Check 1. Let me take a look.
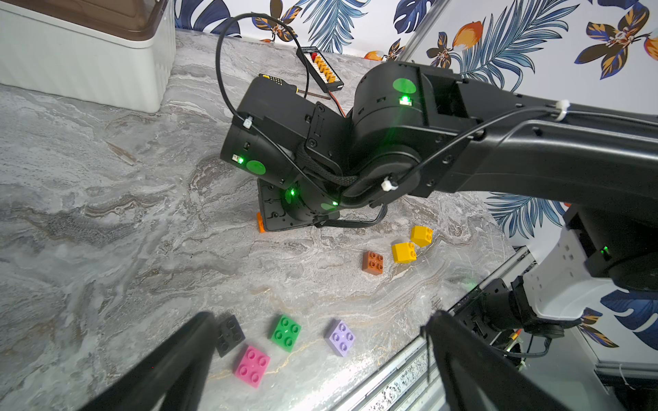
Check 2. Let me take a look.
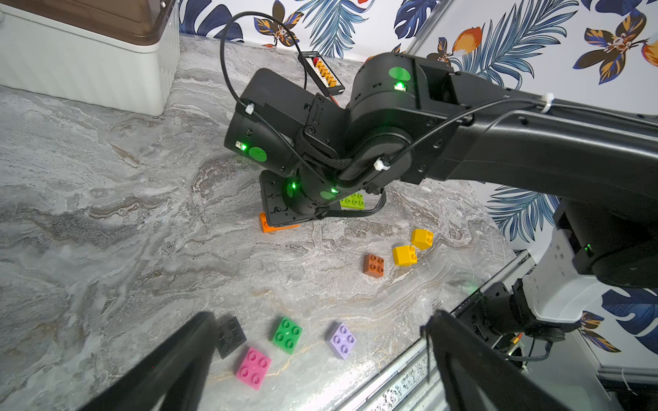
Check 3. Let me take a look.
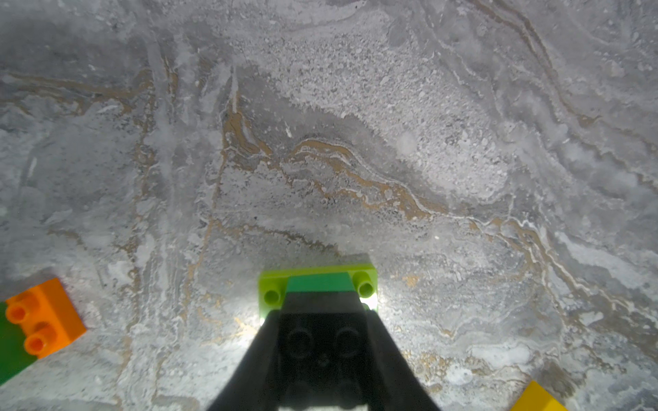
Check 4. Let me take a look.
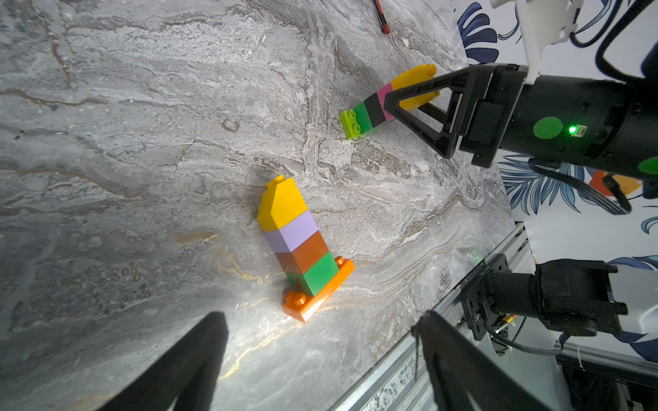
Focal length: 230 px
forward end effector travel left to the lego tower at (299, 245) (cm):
8.5
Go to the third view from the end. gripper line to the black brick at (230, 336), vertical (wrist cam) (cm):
18.8 down
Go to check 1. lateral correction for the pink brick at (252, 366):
left
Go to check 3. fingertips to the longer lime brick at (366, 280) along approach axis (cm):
2.3
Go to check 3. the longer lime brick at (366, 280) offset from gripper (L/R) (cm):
2.1 right
